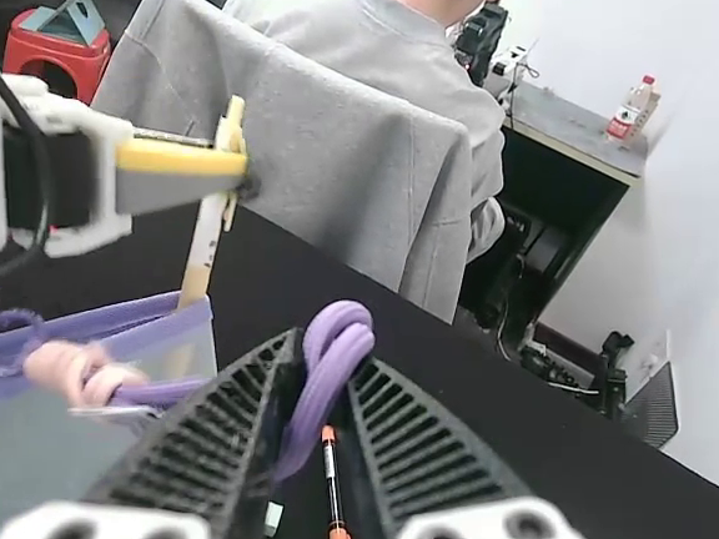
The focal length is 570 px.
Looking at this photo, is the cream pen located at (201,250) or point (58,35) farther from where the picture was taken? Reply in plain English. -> Out of the cream pen located at (201,250) and point (58,35), the one further from the camera is point (58,35).
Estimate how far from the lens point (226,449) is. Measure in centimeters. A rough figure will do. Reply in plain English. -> The estimated depth of point (226,449) from the camera is 10 centimeters.
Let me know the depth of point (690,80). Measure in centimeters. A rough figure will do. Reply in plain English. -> The distance from the camera to point (690,80) is 178 centimeters.
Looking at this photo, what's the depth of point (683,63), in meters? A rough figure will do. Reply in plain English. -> Point (683,63) sits 1.77 meters from the camera.
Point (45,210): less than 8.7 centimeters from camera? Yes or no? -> no
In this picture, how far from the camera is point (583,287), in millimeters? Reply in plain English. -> From where the picture was taken, point (583,287) is about 2010 millimeters away.
